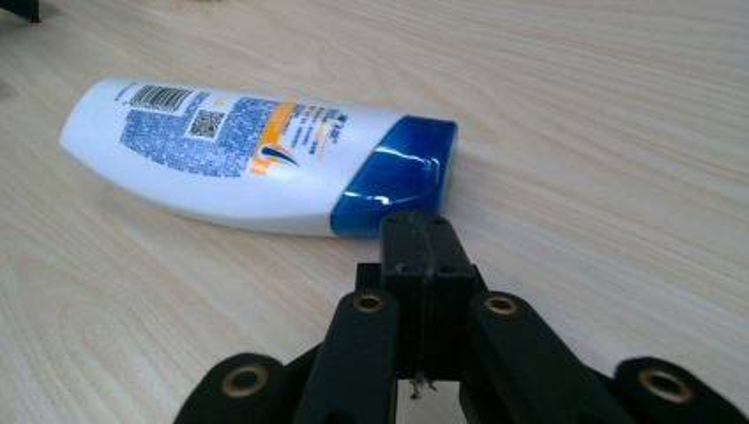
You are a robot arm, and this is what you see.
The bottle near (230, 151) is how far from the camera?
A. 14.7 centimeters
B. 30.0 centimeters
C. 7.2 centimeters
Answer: A
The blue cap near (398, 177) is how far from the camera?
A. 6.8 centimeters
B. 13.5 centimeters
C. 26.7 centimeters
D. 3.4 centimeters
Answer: B
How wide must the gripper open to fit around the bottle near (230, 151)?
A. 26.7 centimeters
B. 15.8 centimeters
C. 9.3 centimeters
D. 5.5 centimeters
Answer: D
